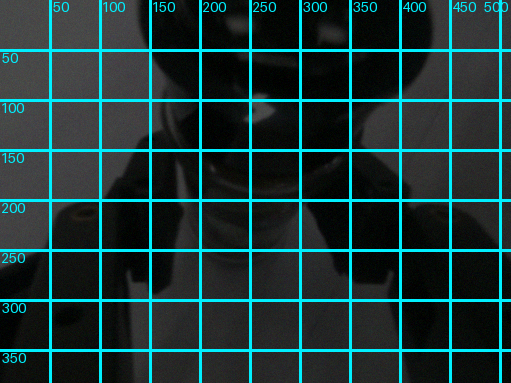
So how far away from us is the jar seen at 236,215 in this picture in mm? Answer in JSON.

{"result_mm": 72}

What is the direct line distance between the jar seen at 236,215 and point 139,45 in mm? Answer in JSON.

{"result_mm": 141}

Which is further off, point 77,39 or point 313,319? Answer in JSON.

{"result": "point 77,39"}

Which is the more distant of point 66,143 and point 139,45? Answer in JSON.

{"result": "point 139,45"}

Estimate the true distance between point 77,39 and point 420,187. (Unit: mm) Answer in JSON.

{"result_mm": 182}

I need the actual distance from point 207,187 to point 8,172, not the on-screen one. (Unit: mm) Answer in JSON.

{"result_mm": 125}

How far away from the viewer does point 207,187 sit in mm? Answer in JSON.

{"result_mm": 61}

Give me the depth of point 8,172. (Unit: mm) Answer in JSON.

{"result_mm": 139}

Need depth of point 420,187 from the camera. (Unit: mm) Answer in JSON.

{"result_mm": 159}

